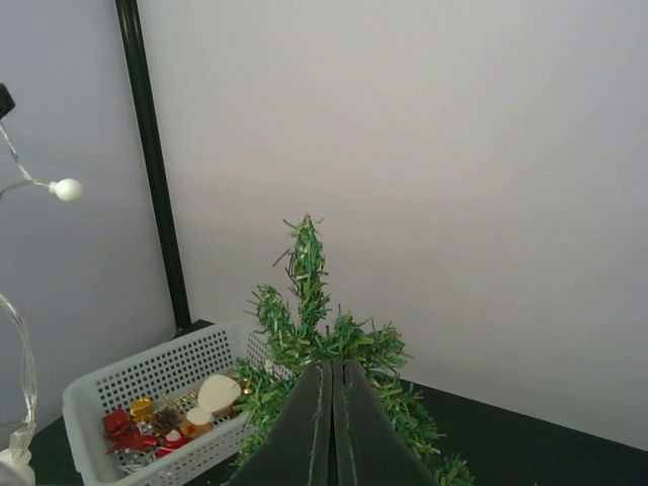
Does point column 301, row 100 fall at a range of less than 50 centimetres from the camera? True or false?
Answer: False
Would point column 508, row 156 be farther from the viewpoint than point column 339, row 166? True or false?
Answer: False
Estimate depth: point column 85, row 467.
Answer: 51.2 centimetres
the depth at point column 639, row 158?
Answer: 50.4 centimetres
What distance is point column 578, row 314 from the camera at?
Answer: 60.4 centimetres
